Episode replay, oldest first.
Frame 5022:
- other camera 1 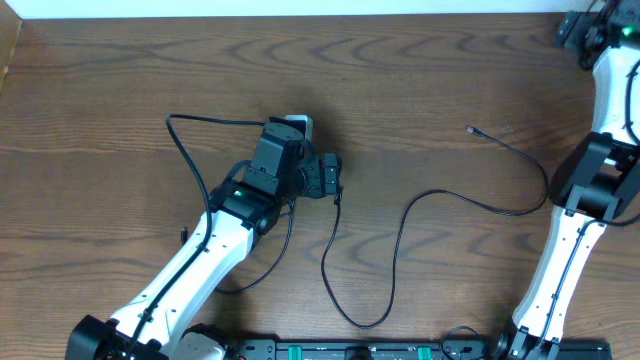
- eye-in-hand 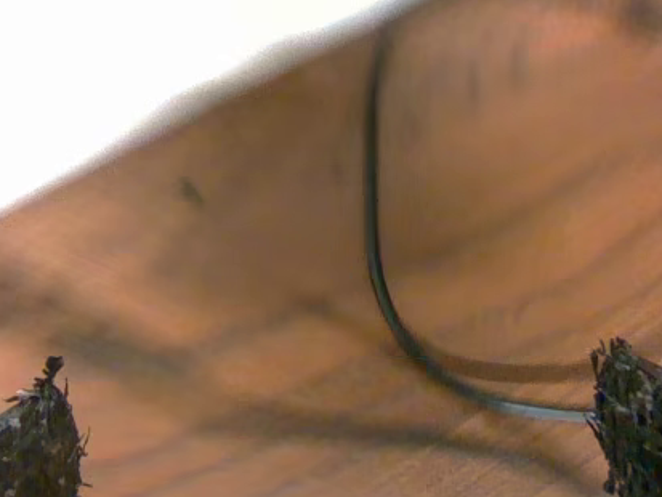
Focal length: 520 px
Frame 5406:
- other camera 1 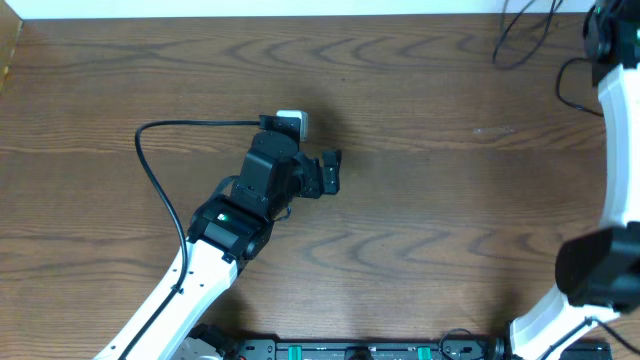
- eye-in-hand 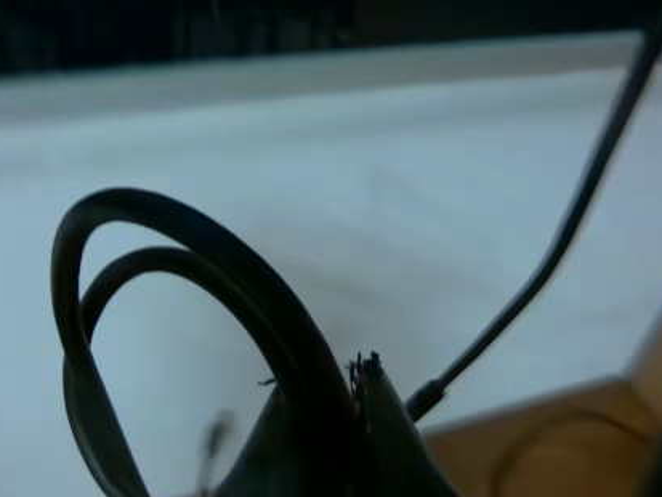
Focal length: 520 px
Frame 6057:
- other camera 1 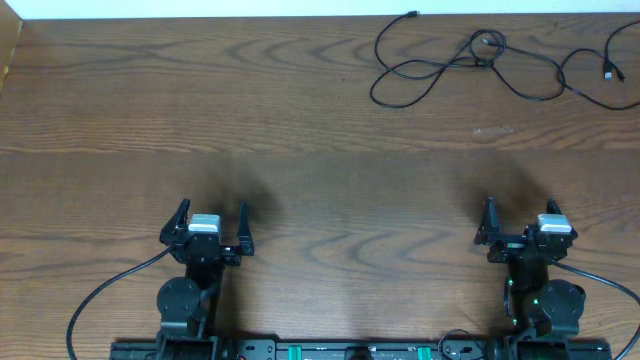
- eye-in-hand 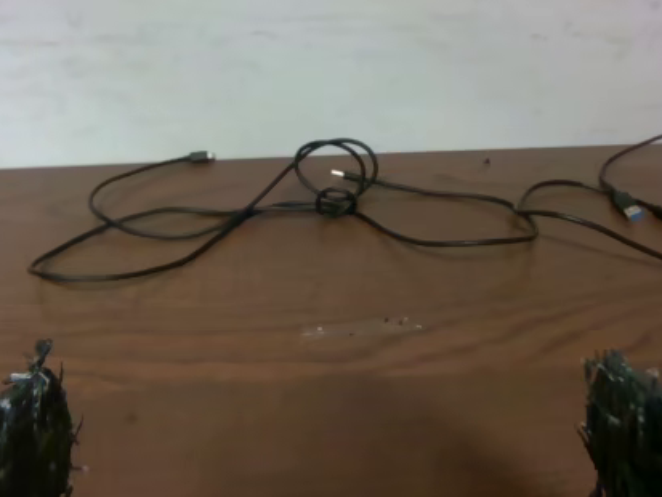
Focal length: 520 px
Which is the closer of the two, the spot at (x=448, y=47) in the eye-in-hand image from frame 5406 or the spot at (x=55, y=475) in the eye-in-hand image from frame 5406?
The spot at (x=448, y=47) in the eye-in-hand image from frame 5406
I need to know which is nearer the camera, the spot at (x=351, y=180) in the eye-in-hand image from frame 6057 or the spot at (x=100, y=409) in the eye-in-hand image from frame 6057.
The spot at (x=100, y=409) in the eye-in-hand image from frame 6057
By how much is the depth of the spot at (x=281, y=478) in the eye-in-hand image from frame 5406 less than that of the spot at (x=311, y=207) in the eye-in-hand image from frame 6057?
44.3 cm
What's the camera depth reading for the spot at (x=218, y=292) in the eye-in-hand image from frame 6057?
Around 40.0 cm
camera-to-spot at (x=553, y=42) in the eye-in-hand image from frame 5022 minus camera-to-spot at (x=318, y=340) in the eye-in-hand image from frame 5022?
Around 3.2 cm
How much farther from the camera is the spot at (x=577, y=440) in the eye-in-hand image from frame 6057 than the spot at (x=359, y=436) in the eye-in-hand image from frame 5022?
10.4 cm
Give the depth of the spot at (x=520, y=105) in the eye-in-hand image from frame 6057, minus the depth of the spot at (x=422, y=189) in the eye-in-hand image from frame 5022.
40.6 cm
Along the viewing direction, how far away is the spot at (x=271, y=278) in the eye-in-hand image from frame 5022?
Around 20.0 cm
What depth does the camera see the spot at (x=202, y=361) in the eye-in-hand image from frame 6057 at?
Around 34.0 cm
